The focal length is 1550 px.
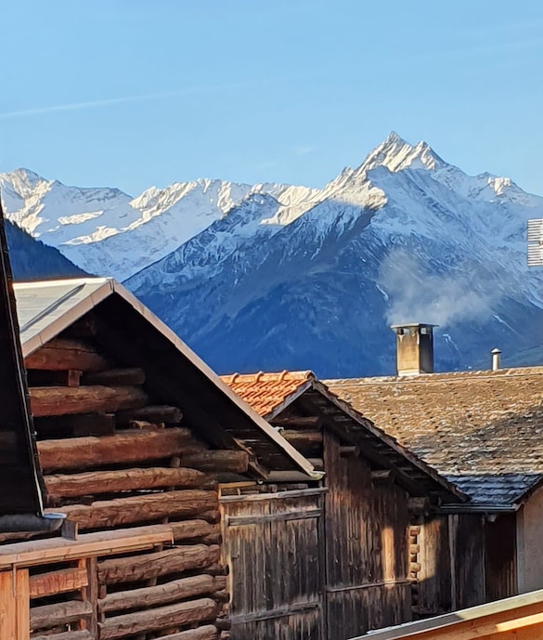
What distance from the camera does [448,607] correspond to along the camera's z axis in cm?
2336

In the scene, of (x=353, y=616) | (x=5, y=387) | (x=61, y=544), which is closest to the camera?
(x=5, y=387)

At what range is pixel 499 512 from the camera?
2278 centimetres

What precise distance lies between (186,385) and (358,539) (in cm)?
682

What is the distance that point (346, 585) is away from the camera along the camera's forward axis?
21.3 meters

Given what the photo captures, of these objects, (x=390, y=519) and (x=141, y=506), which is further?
(x=390, y=519)

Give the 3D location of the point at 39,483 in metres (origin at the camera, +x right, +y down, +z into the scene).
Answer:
(-1.16, 0.81, 7.82)

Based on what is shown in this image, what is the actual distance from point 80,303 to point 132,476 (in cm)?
218

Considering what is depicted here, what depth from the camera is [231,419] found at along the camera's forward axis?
15575 mm

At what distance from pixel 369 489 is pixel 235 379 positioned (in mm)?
2438

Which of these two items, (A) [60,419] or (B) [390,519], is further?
(B) [390,519]

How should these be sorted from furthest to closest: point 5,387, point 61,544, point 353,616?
point 353,616 → point 61,544 → point 5,387

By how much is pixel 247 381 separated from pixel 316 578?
278cm

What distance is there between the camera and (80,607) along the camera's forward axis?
47.7ft

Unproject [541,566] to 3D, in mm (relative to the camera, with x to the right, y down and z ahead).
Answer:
(4175, 3790, 24271)

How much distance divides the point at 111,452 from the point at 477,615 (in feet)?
15.7

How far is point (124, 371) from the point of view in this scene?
15195mm

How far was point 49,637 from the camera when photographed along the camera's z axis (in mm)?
14152

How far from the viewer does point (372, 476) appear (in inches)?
864

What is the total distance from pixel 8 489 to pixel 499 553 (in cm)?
1693

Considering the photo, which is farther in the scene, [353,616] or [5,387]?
[353,616]

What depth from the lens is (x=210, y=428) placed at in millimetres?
15843

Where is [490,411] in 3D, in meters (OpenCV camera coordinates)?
(3.97, 1.66, 28.24)
